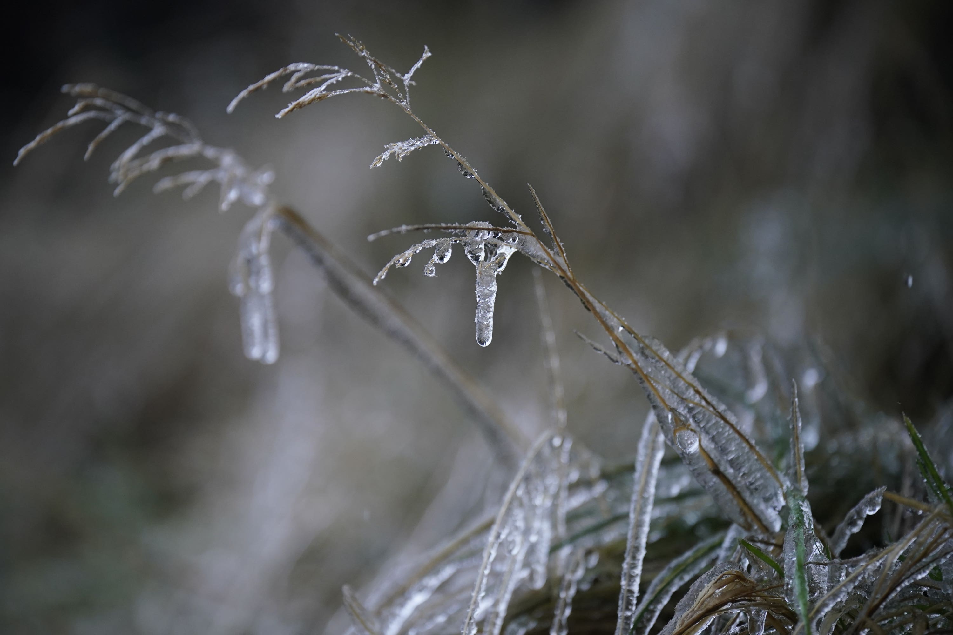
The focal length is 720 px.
The maximum extent of the ice droplet at (485, 302) is roughly 17 millimetres.
The frozen grass blade at (856, 520) has a depth from the camera of 160 millimetres.
The real-world width of the frozen grass blade at (856, 520) is close to 4 millimetres.
The depth of the ice droplet at (485, 302) is 151 millimetres.
The true width of the ice droplet at (485, 302) is 4 millimetres.
